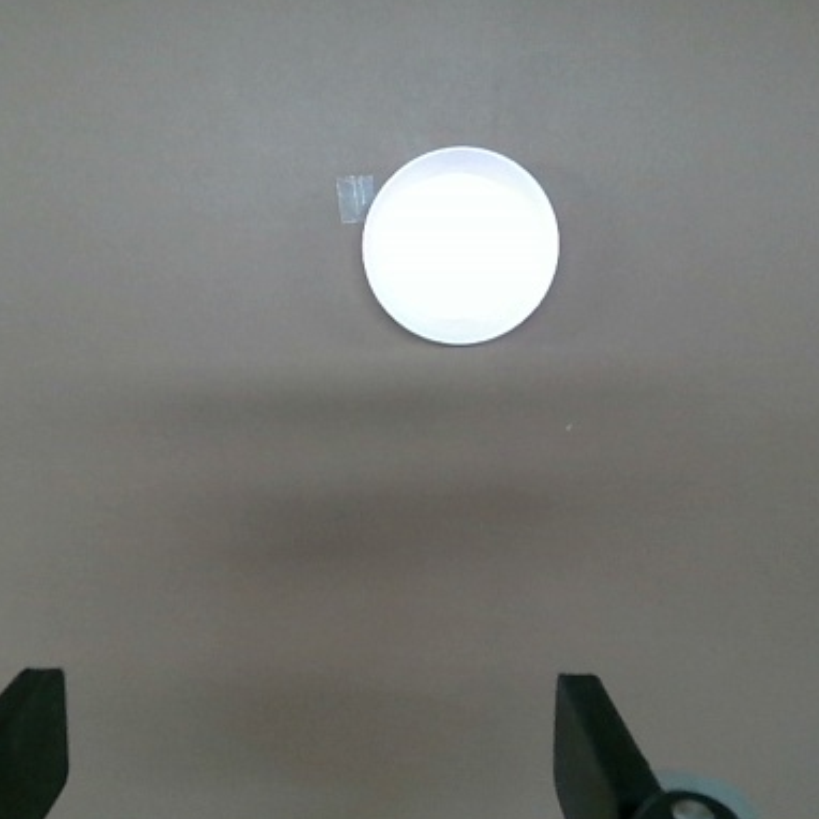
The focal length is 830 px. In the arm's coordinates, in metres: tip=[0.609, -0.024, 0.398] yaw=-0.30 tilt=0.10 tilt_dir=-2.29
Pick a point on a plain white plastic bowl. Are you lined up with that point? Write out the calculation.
Plain white plastic bowl: pixel (462, 236)
Where the gripper would land: (376, 358)
Offset right in the image ≈ 0.057 m
Offset up in the image ≈ 0.079 m
Image right, in the arm's axes = (cos(yaw), sin(yaw)) = (cos(-0.30), sin(-0.30)) = (0.955, -0.296)
Image up, in the arm's axes = (-sin(yaw), cos(yaw)) = (0.296, 0.955)
Move = offset right × image right + offset up × image up = 0.057 × (0.955, -0.296) + 0.079 × (0.296, 0.955) = (0.078, 0.059) m
New position = tip + move = (0.609, -0.024) + (0.078, 0.059) = (0.687, 0.035) m
Length of the move = √(0.078² + 0.059²) = 0.098 m
Lined up (within 0.02 m)? 0.098 ≥ 0.02, so no
